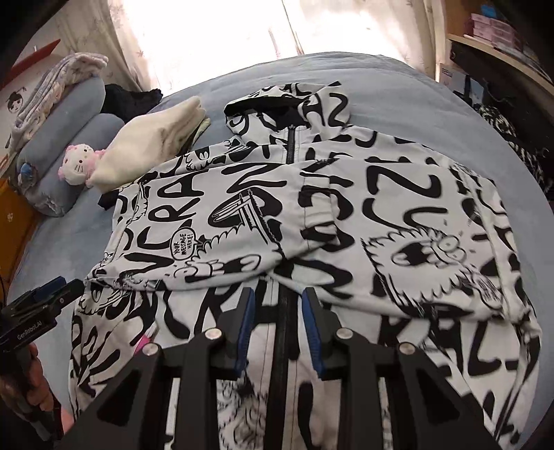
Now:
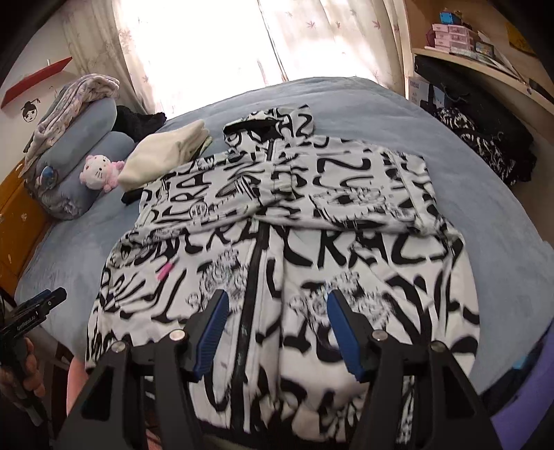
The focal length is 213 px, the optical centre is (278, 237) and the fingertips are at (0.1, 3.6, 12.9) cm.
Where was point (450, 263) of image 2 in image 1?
[522, 374]
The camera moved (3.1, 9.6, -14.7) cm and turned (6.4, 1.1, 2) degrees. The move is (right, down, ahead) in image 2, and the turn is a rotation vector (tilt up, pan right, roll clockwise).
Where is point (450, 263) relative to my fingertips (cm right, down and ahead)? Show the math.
In image 1: (522, 374)
Lens distortion: too large to triangulate
Depth ≈ 18.9 cm
Right of the camera ≈ 20.4 cm
Down from the camera ≈ 3.1 cm
From the fingertips = (right, down, depth) − fingertips = (20.4, 3.1, 18.9) − (0.1, 3.6, 12.9) = (20.3, -0.5, 6.0) cm
Would the fingertips close on that exact spot? no
